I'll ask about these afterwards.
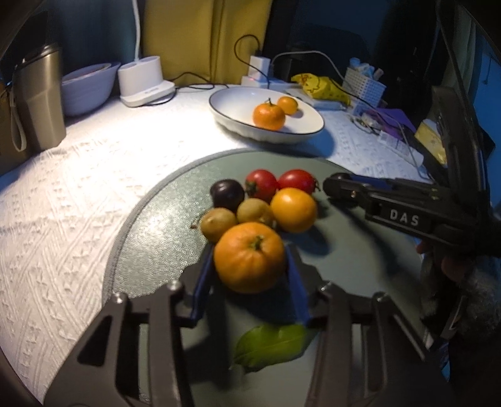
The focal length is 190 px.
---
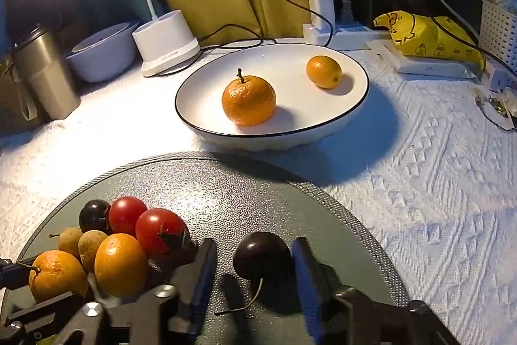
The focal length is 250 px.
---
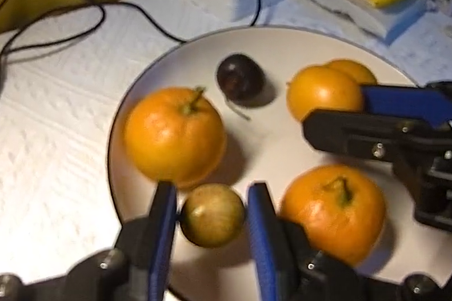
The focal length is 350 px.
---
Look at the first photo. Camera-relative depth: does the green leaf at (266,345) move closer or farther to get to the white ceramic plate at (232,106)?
farther

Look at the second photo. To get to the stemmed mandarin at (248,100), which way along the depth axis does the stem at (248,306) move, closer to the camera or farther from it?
farther

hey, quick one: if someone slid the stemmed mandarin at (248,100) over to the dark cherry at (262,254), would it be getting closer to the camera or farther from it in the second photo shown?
closer

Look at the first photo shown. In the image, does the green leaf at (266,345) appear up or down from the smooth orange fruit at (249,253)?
down

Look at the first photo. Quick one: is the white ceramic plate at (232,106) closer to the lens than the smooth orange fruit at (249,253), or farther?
farther

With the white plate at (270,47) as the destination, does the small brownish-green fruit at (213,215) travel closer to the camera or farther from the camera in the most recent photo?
farther

